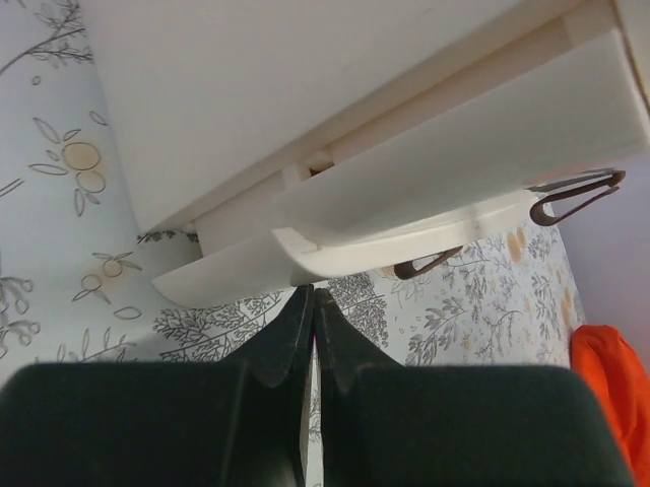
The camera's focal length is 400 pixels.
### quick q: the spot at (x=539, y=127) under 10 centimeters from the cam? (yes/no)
Yes

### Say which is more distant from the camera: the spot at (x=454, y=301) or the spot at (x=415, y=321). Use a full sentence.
Measured from the camera, the farther of the spot at (x=454, y=301) and the spot at (x=415, y=321) is the spot at (x=454, y=301).

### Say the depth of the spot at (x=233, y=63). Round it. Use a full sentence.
The spot at (x=233, y=63) lies at roughly 11 centimeters from the camera.

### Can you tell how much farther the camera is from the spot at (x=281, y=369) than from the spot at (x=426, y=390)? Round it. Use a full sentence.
Along the optical axis, the spot at (x=281, y=369) is offset behind the spot at (x=426, y=390) by 4 centimeters.

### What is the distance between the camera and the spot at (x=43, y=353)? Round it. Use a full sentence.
From where the picture was taken, the spot at (x=43, y=353) is about 12 centimeters away.

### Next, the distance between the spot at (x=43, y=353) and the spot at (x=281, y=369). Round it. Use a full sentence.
The real-world distance between the spot at (x=43, y=353) and the spot at (x=281, y=369) is approximately 10 centimeters.

